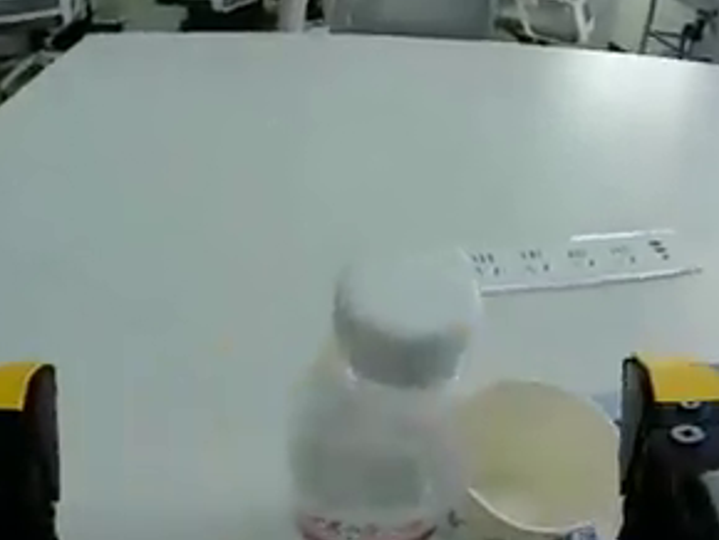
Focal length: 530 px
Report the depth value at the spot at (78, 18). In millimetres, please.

Around 2450 mm.

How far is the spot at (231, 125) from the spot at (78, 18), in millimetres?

2722 mm or so.

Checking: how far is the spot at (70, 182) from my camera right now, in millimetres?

Depth: 431 mm.

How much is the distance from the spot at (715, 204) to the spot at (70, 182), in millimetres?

About 651 mm, straight-line.

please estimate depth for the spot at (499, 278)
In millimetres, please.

Roughly 378 mm from the viewpoint.

